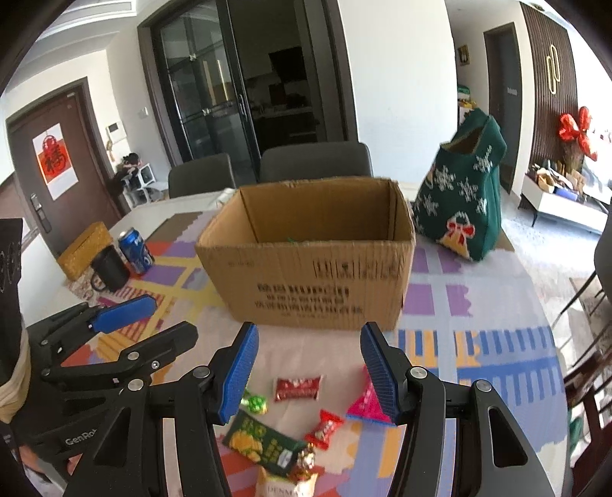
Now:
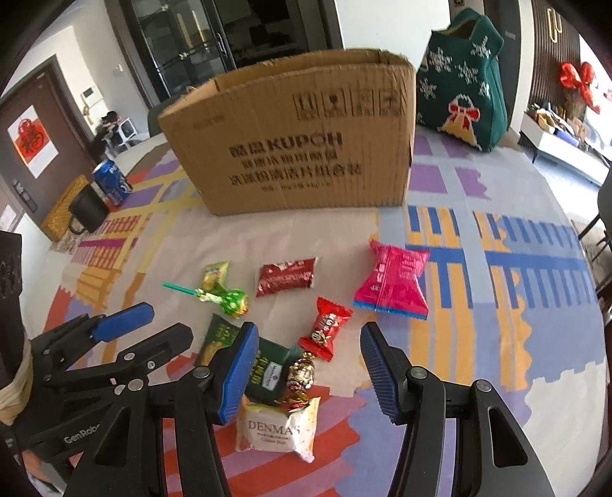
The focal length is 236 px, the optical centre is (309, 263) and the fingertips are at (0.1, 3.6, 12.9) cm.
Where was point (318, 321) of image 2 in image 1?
[320, 425]
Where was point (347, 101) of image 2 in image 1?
[355, 269]
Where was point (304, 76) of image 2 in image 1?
[323, 249]
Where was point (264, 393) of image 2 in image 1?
[278, 469]
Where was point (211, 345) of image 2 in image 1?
[238, 432]
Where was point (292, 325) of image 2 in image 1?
[300, 425]
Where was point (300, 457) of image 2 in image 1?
out of view
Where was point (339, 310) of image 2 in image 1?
[336, 418]
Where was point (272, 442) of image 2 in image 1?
out of view
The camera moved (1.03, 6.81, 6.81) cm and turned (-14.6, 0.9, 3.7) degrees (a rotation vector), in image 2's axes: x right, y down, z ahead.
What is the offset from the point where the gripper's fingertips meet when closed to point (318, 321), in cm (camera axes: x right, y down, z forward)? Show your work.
Match in image 1: (320, 425)
Lens distortion: too large to triangulate
Estimated depth ≈ 17.0 cm
Right of the camera = (x − centre x) × depth / focal length = (318 − 309) × 17.0 / 236 = 0.6 cm
Down from the camera = (y − centre y) × depth / focal length = (321 − 263) × 17.0 / 236 = 4.2 cm
Offset = (right, down, depth) − fingertips = (0.6, 4.2, 17.0) − (0.1, 3.6, 12.9) = (0.5, 0.6, 4.1) cm
If I closed now, would that point be between the fingertips? no
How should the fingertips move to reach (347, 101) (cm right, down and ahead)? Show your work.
Match in image 1: (355, 269)
Lens distortion: too large to triangulate
Estimated depth ≈ 14.4 cm
Right of the camera ≈ 2.8 cm
Down from the camera ≈ -12.0 cm
Offset = (right, down, depth) − fingertips = (2.8, -12.0, 14.4) − (0.1, 3.6, 12.9) = (2.7, -15.6, 1.5) cm
If I closed now, would that point be between the fingertips? no
